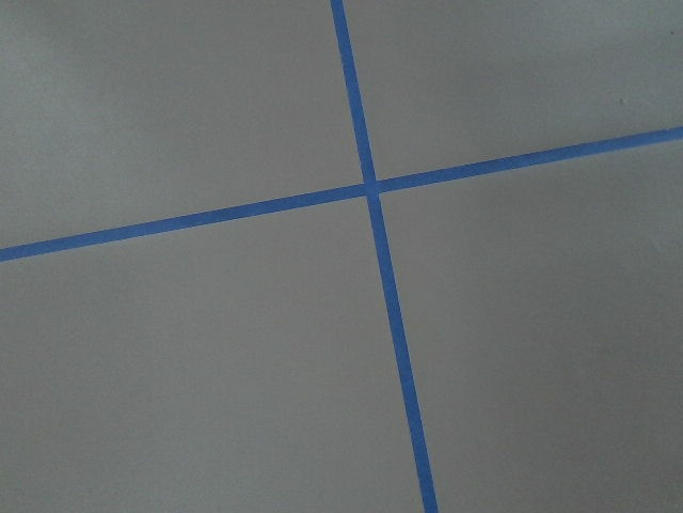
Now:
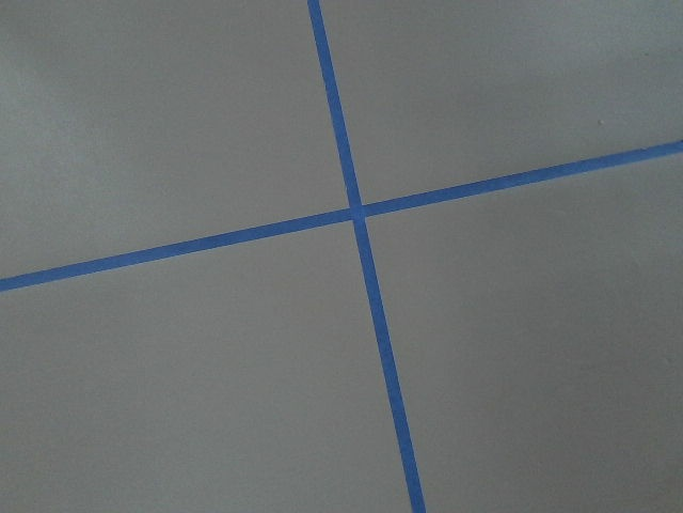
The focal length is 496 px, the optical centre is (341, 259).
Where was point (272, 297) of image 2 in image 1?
[282, 273]
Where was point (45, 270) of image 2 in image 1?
[50, 240]
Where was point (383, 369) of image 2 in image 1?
[394, 348]
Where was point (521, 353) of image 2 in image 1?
[535, 335]
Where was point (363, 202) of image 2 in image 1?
[377, 178]
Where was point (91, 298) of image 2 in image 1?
[97, 270]
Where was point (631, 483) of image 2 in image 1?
[644, 470]
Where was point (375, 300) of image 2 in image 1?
[387, 278]
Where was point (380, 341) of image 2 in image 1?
[391, 320]
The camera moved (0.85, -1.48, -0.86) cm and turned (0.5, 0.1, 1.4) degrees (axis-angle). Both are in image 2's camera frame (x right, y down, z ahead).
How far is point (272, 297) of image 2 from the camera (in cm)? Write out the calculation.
In image 1: (282, 273)
Lens distortion: small
Without the rotation = (282, 273) rotated by (-0.5, -0.1, -1.4) degrees = (282, 279)
Parallax in y = 279 - 297 = -18 px
Pixels from centre = 279 - 259 = 20 px
Depth = (focal length * move down - pixels from centre * move ahead) / parallax = (496 * (-1.48) - 20 * (-0.86)) / (-18) = (-734.08 - (-17.2)) / (-18) = -716.88 / (-18) = 39.8 cm
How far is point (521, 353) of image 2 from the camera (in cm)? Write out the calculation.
In image 1: (535, 335)
Lens distortion: small
Without the rotation = (535, 335) rotated by (-0.5, -0.1, -1.4) degrees = (536, 335)
Parallax in y = 335 - 353 = -18 px
Pixels from centre = 335 - 259 = 76 px
Depth = (focal length * move down - pixels from centre * move ahead) / parallax = (496 * (-1.48) - 76 * (-0.86)) / (-18) = (-734.08 - (-65.36)) / (-18) = -668.72 / (-18) = 37.2 cm
